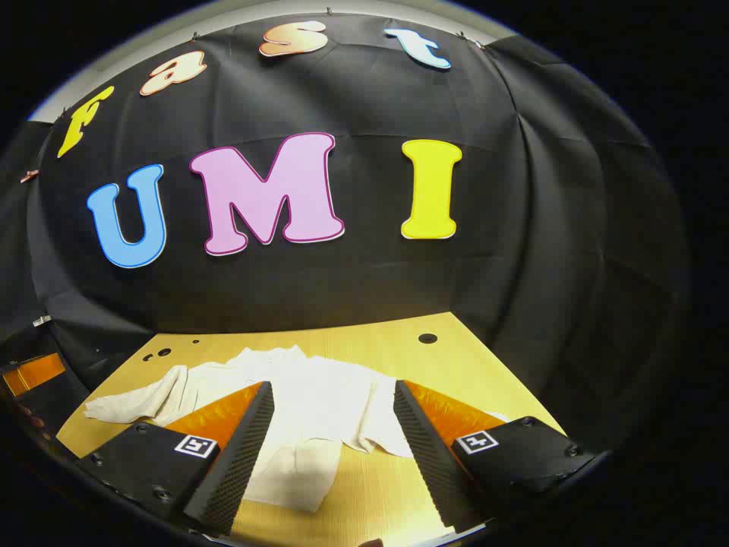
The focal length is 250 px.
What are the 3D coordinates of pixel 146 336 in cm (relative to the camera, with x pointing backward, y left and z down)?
(-61.4, 81.1, 27.0)

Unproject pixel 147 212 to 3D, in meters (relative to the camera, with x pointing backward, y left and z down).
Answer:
(-0.441, 0.574, -0.198)

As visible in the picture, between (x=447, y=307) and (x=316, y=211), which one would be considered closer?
(x=316, y=211)

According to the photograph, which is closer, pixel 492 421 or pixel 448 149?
pixel 492 421

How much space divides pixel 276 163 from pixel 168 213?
0.337 meters

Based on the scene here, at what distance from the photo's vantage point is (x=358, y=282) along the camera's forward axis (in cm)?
70.2

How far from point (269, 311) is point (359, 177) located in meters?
0.504

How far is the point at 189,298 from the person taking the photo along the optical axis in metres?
0.605

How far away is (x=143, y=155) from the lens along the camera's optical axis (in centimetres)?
37.4

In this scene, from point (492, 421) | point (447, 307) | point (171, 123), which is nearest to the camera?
point (492, 421)

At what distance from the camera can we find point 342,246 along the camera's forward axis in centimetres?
64.1

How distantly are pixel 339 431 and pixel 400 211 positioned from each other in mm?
590

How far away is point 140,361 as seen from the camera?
48.6 centimetres

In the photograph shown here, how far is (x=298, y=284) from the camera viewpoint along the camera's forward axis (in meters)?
0.664

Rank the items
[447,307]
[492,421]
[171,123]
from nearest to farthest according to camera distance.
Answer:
[492,421], [171,123], [447,307]

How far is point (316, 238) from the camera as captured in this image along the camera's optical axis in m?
0.613

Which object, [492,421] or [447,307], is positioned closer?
[492,421]

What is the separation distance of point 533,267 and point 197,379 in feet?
3.472

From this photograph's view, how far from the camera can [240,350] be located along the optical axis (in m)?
0.619

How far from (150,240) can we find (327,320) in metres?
0.607

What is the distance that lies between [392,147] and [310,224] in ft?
1.047

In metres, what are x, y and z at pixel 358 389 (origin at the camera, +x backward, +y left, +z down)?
(-0.437, 0.006, 0.262)

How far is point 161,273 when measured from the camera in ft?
1.779
